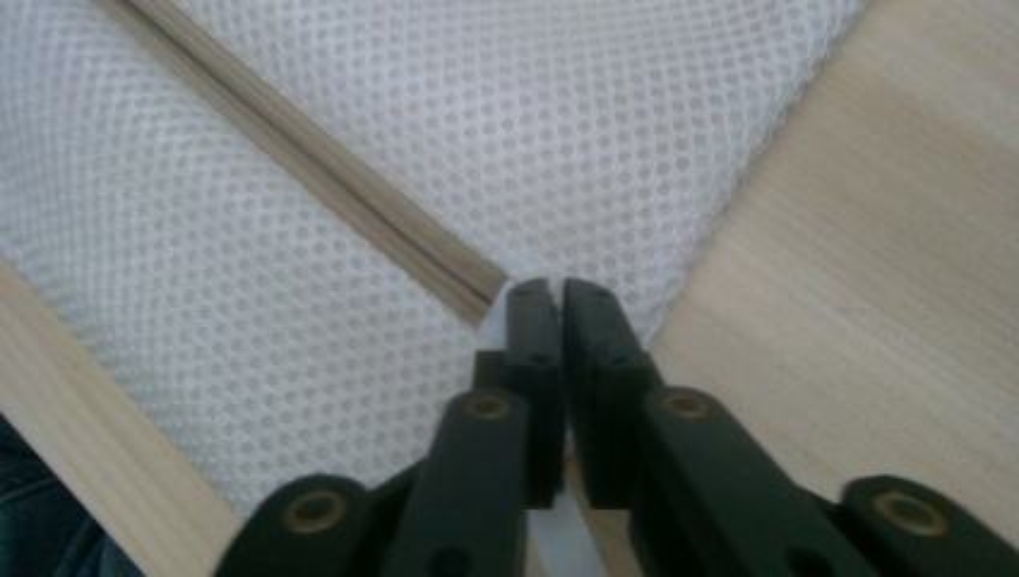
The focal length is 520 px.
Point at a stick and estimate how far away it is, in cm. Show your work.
Pixel: (313, 162)
Endpoints: (283, 165), (316, 124)
Apparent span = sqrt((316 - 283)**2 + (165 - 124)**2) = 53 px
True span ~ 1.1 cm
Distance = focal length * true span / apparent span = 520 * 1.1 / 53 = 10.8 cm
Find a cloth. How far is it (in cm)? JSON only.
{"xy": [541, 123], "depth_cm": 9.8}
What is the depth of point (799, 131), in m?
0.10
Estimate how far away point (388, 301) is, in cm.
9.6
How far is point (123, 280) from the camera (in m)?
0.10
